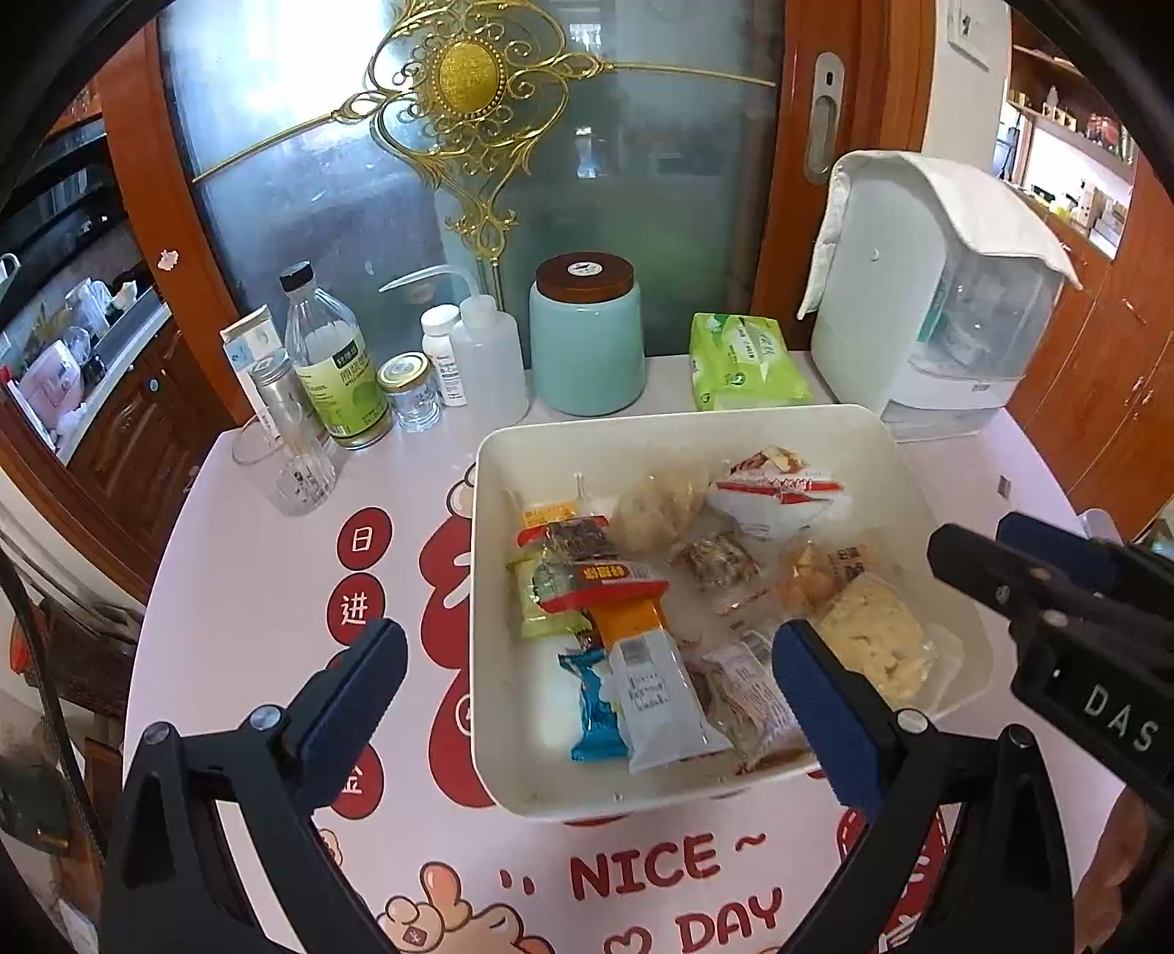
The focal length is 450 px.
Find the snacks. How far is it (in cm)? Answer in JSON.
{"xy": [646, 587], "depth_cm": 28.4}
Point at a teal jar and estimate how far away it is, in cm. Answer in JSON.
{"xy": [587, 340], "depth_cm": 36.8}
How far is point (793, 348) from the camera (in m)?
0.506
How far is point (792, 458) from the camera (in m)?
0.302
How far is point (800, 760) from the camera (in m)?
0.207
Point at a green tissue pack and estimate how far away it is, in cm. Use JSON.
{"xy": [745, 360], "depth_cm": 37.4}
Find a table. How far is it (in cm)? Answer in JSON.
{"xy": [243, 587], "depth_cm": 33.0}
